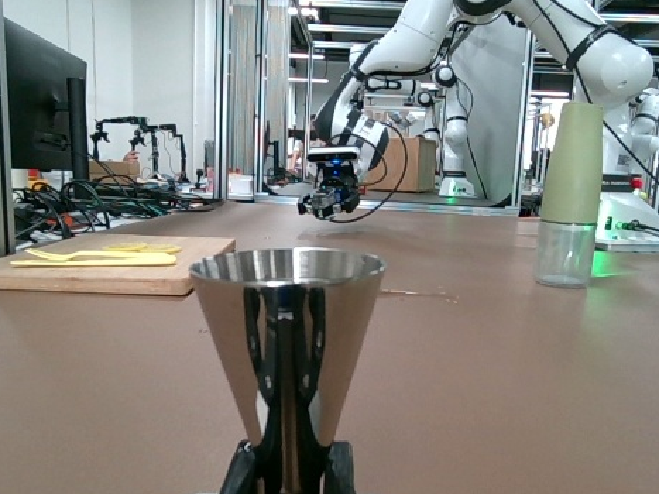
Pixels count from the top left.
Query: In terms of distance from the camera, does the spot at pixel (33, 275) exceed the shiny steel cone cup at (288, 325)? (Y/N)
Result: Y.
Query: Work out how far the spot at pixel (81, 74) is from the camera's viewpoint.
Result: Estimated at 1.5 m.
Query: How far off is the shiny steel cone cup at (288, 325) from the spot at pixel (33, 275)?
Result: Best guess: 0.5 m.
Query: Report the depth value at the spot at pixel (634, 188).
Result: Somewhere near 1.1 m.
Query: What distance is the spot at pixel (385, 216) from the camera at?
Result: Looks like 1.6 m.
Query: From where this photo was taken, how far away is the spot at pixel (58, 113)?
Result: Somewhere near 1.4 m.
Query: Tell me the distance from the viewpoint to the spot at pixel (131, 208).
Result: I'd estimate 1.4 m.
